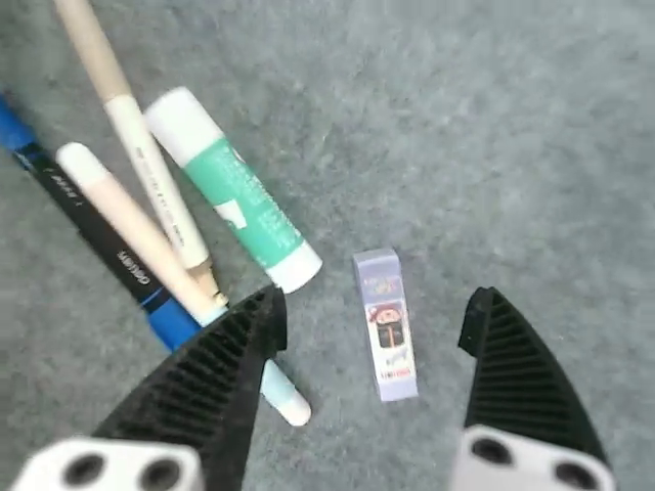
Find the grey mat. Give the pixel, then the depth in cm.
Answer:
[491, 123], 17.9 cm

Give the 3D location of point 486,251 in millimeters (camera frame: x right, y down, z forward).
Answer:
(67, 5, 189)

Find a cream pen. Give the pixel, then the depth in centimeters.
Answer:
(128,230), 17.2 centimeters

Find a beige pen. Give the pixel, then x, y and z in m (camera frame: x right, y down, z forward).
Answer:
[123, 123], at (-0.070, -0.041, 0.164)

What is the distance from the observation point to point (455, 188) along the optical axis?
18.3 centimetres

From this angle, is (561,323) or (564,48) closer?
(564,48)

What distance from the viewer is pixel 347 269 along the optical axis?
18.8 centimetres

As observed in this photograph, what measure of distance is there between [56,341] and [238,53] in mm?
134

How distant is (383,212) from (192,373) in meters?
0.107

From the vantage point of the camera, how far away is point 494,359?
9.8 cm

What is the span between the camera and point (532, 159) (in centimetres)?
18.3

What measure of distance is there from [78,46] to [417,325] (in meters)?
0.167

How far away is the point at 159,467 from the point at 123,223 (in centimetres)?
11.7

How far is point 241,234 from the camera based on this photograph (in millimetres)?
168

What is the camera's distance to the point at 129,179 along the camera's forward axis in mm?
176

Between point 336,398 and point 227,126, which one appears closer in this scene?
point 227,126

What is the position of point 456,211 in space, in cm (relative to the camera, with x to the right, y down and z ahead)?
(5.4, -1.1, 18.5)

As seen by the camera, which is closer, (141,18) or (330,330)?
(141,18)

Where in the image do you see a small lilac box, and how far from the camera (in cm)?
[387, 325], 18.0 cm

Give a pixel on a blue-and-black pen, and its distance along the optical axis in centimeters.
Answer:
[102, 252], 17.3 centimeters

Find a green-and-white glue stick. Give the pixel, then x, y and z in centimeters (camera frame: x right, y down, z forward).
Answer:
(230,199), at (-3.2, -1.4, 16.3)

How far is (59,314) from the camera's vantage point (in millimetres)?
186

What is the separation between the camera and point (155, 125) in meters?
0.163
